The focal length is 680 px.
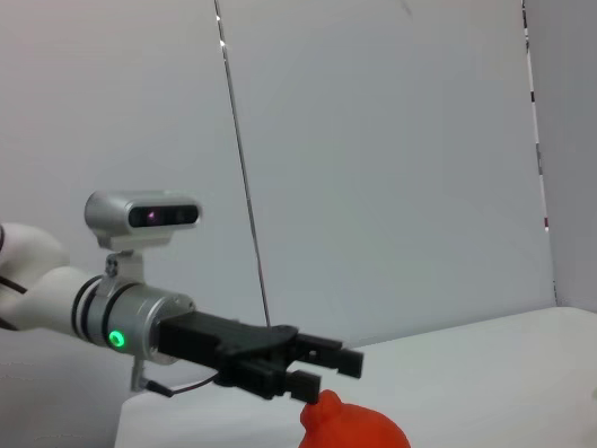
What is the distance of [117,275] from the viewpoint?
1.853 feet

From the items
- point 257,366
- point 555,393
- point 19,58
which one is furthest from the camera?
point 19,58

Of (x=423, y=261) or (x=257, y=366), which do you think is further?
(x=423, y=261)

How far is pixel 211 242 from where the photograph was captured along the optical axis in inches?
33.56

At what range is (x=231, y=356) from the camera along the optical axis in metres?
0.480

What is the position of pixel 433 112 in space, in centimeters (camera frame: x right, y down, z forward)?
(17.7, -14.6, 89.2)

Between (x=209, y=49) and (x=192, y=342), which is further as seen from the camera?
(x=209, y=49)

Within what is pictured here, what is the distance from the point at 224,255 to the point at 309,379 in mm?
392

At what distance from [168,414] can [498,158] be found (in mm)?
532

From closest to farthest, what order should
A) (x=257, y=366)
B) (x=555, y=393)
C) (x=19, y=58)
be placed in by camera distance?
(x=257, y=366) < (x=555, y=393) < (x=19, y=58)

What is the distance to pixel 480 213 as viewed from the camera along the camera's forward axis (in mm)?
917

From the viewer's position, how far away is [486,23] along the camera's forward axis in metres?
0.894

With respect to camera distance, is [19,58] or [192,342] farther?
[19,58]

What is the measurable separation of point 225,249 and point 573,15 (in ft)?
1.659

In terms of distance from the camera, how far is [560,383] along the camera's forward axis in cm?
64.6

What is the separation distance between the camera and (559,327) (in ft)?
2.756

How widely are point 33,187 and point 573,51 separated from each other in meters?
0.656

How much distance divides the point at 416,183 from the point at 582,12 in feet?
0.915

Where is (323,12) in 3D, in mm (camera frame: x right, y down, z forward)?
(31, -260, 854)

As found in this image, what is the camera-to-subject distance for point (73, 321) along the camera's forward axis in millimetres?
562

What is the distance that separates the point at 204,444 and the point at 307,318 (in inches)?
11.05

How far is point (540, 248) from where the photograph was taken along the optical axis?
93.7cm

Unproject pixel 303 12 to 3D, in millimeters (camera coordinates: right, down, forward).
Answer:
(6, -258, 849)
